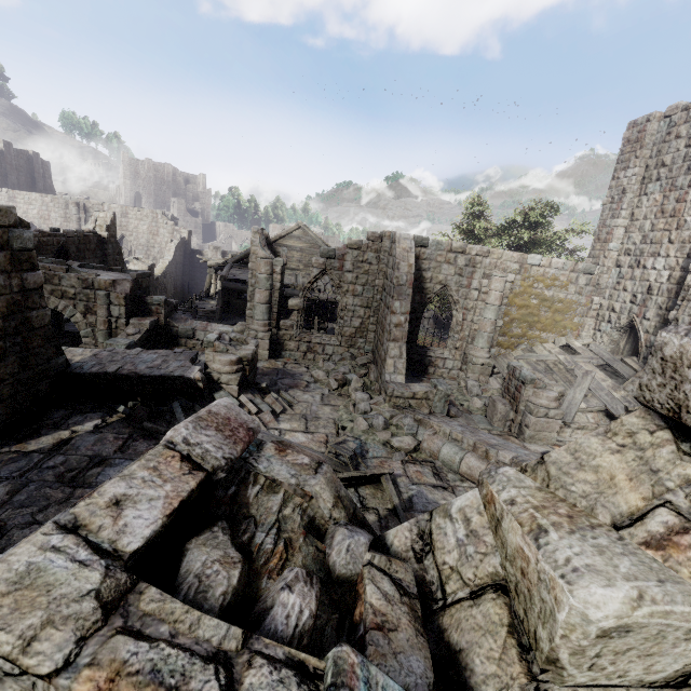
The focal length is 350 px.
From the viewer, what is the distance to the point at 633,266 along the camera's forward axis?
14203 millimetres

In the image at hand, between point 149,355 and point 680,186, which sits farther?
point 680,186

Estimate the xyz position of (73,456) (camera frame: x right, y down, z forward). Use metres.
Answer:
(-5.95, 2.42, 7.57)

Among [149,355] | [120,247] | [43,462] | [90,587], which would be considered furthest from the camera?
[120,247]

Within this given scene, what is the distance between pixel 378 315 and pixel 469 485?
814 centimetres

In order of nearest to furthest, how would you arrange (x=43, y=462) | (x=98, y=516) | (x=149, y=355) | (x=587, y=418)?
(x=98, y=516) < (x=43, y=462) < (x=149, y=355) < (x=587, y=418)

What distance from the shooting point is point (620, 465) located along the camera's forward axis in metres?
1.72

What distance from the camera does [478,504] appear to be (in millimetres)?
1873

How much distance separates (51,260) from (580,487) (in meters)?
19.4

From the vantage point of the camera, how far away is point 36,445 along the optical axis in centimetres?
775

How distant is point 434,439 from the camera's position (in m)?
9.49

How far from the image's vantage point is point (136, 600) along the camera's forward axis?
0.93m

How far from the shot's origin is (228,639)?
94cm

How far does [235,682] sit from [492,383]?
14.8m

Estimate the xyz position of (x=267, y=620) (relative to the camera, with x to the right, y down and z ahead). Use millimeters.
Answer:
(-253, 887, 1115)

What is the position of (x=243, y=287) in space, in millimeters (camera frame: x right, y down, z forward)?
(-6040, -3420, 20453)

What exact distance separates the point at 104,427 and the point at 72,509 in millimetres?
9477

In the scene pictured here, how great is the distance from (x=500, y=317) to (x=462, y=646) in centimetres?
1570

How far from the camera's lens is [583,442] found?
1.87 meters

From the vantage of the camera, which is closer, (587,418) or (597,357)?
(587,418)

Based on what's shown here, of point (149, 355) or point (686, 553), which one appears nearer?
point (686, 553)

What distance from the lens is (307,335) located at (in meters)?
15.7

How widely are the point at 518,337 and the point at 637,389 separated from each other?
15679 mm
